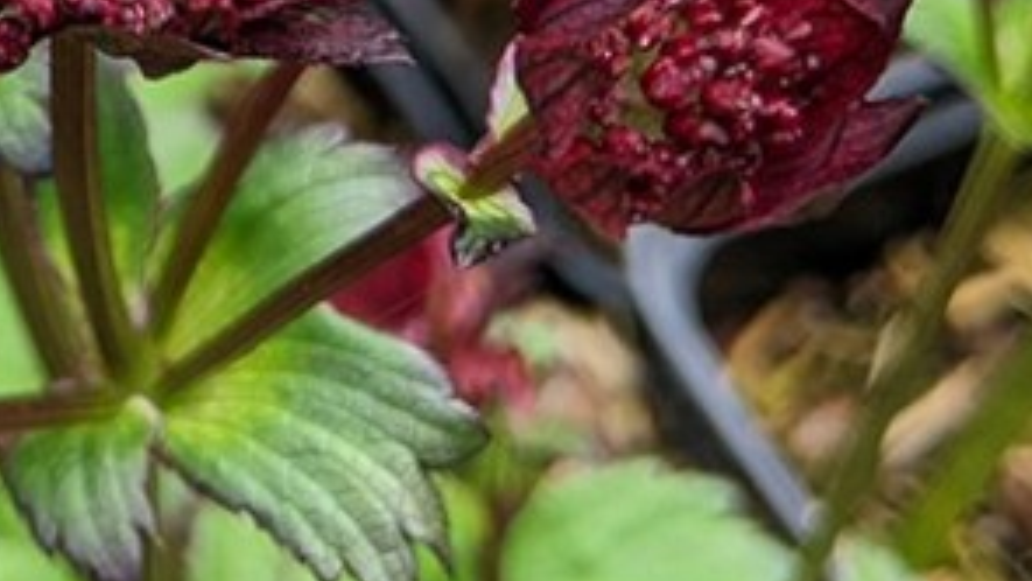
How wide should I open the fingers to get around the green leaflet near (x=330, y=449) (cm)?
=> 1.2 centimeters
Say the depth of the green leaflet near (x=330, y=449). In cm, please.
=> 20.9 centimeters
